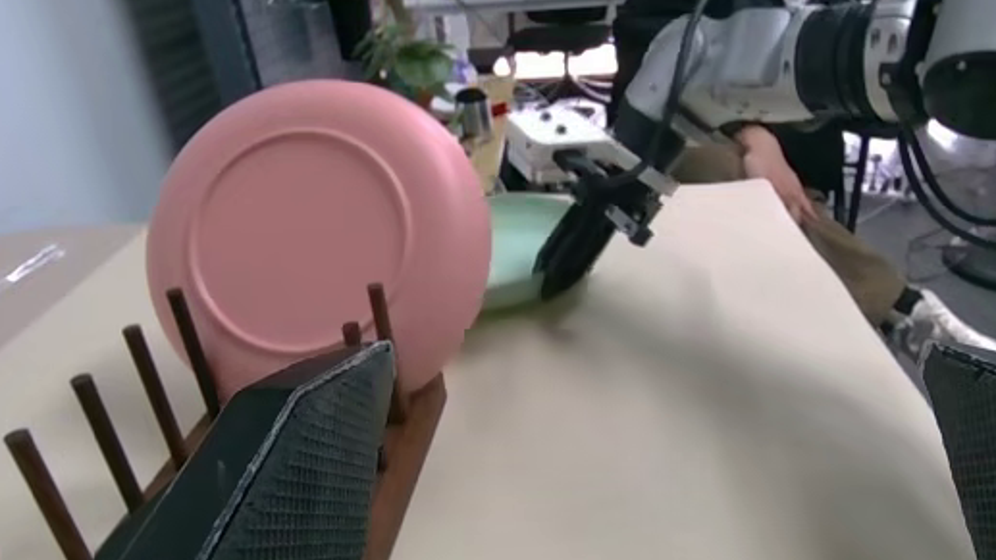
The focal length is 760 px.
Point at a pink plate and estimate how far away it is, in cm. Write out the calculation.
Position in the image: (320, 191)
Edges: (148, 243), (491, 229)
Apparent size = √((491 − 148)² + (243 − 229)²) = 343 px
Actual size ≈ 16.9 cm
Depth = focal length × actual size / apparent size = 760 × 16.9 / 343 = 37.4 cm
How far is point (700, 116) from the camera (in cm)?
46.2
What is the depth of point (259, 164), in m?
0.364
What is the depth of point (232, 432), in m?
0.070
